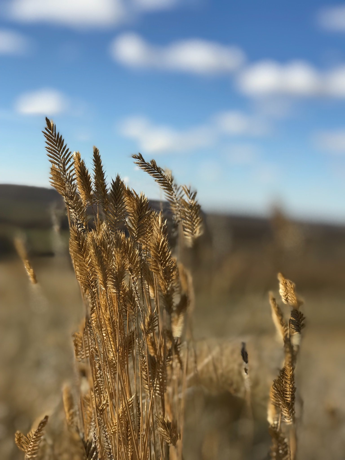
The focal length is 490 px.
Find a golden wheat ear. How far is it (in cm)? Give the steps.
Location: (167, 430)
Edges: (159, 416), (175, 445)
Apparent size = sqrt((175 - 159)**2 + (445 - 416)**2) = 33 px
Actual size ~ 2.5 cm
Depth = focal length * actual size / apparent size = 490 * 2.5 / 33 = 37.1 cm
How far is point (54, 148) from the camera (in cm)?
34.9
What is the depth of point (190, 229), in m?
0.401
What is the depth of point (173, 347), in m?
0.420
